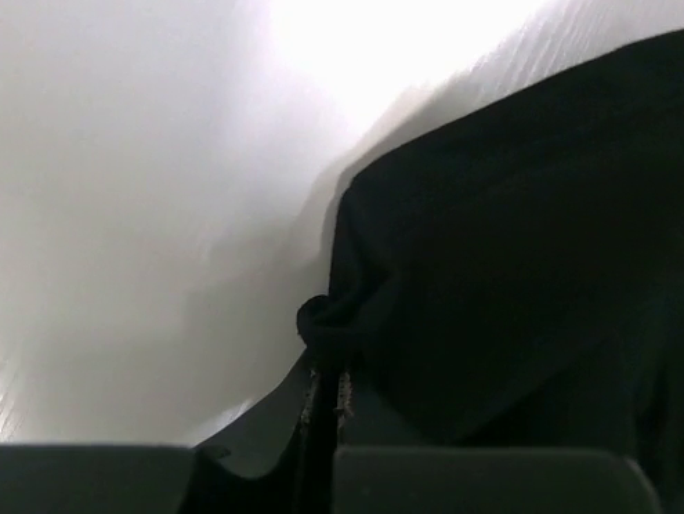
Any clothing in view?
Yes.

Please compute the straight-line distance between the surface at (311,201) and the surface at (387,183). (in millimeters)
21 mm.

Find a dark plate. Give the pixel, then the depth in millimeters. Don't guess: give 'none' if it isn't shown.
none

How far back from the lens is the surface at (574,281)? (in millimeters)
154 mm.

